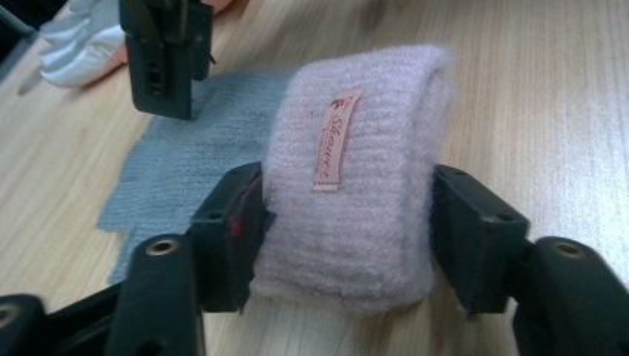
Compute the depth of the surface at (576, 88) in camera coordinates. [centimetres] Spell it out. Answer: Eleven centimetres
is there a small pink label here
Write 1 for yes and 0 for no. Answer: 1
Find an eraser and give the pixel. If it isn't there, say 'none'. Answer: none
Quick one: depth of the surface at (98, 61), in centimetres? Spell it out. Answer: Twenty-five centimetres
